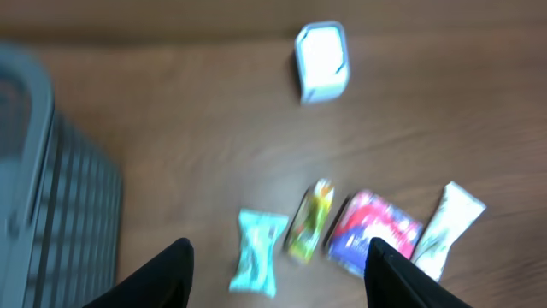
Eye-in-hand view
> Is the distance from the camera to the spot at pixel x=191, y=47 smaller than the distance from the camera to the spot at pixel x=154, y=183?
no
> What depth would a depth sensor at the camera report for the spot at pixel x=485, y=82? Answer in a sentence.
That's 63.6cm.
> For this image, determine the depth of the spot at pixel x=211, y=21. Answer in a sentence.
That's 57.1cm.
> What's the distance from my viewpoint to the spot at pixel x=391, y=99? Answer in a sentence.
It's roughly 60.2cm from the lens.
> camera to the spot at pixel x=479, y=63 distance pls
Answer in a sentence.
That's 65.0cm.
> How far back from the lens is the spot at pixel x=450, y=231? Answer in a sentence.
That's 49.9cm.
